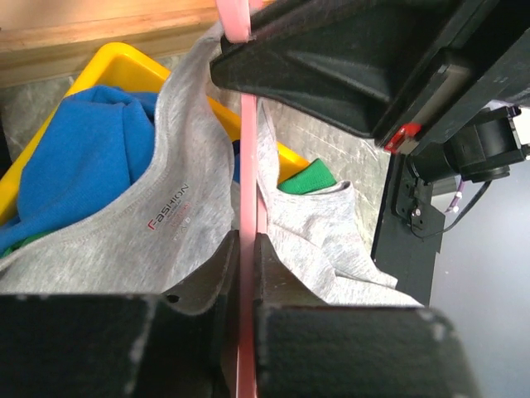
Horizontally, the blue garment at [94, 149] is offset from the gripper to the left.
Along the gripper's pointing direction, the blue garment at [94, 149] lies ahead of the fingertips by 7.5 cm.
